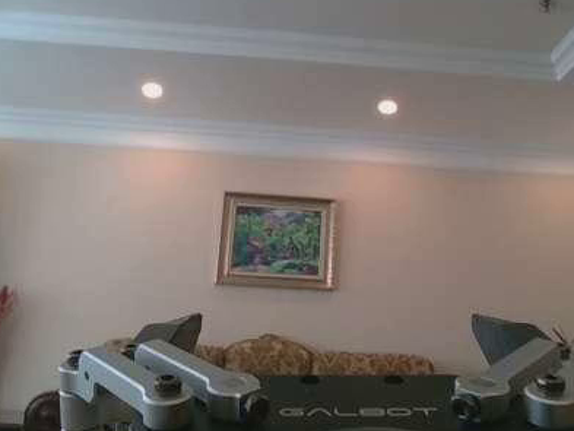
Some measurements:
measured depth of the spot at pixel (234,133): 4.20 metres
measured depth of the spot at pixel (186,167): 4.15 metres
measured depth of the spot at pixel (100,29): 3.24 metres
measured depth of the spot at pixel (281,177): 4.16 metres
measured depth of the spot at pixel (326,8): 3.01 metres
